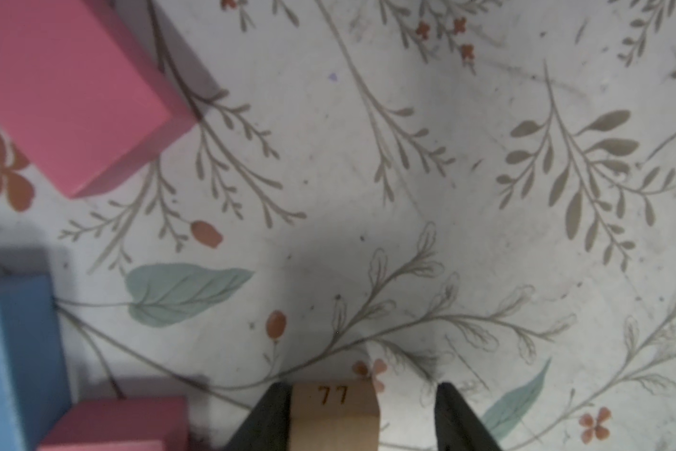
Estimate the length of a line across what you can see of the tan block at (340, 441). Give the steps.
True size ≈ 2.4 cm
Opposite edges: (288, 441), (378, 441)
Apparent size = 378 - 288 = 90 px
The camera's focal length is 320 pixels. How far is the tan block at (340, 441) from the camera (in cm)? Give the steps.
Depth = focal length * true size / apparent size = 320 * 2.4 / 90 = 8.5 cm
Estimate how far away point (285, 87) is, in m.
0.082
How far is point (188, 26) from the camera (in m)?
0.077
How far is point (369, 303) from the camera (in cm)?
9.5
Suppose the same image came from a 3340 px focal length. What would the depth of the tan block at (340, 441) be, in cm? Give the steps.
Depth = focal length * true size / apparent size = 3340 * 2.4 / 90 = 89.1 cm
